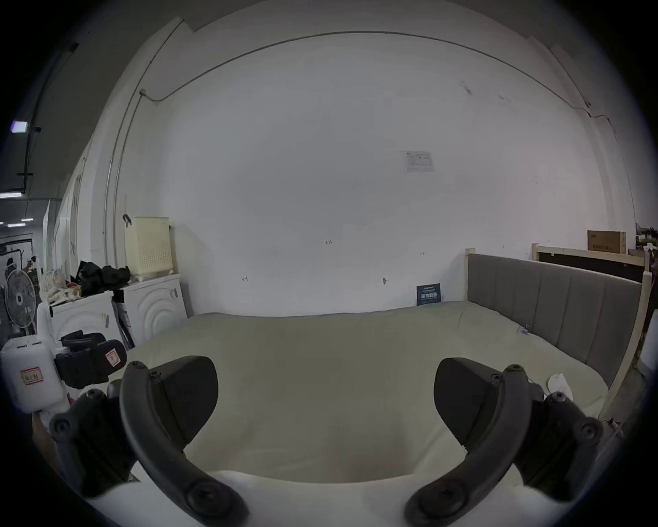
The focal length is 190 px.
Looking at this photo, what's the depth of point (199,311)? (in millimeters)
1422 mm.
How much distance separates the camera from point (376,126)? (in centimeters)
113.0 cm.
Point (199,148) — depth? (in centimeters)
126.4 cm.
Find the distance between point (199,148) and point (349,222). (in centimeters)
148.0 cm.
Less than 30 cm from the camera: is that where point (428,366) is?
Nope.
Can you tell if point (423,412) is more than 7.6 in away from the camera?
Yep.
